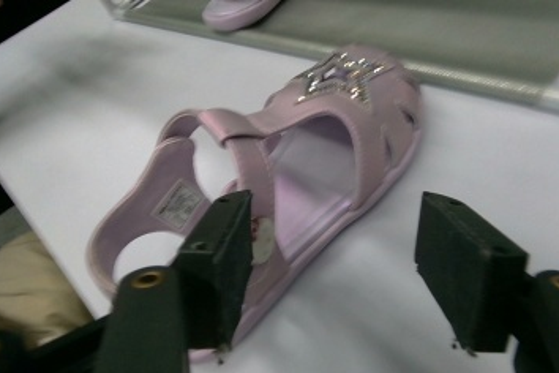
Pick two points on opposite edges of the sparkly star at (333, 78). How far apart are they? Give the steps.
Real span ≈ 3.4 cm
Edges: (296, 77), (368, 79)
Span in the image = √((368 − 296)² + (79 − 77)²) = 72 px
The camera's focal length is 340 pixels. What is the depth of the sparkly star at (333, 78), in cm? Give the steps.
Depth = focal length × real span ÷ span in the image = 340 × 3.4 ÷ 72 = 16.1 cm
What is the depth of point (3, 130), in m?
0.327
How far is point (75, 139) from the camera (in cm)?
27.9
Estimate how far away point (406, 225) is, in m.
0.155
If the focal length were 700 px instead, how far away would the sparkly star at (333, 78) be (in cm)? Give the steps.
Depth = focal length × real span ÷ span in the image = 700 × 3.4 ÷ 72 = 33.1 cm
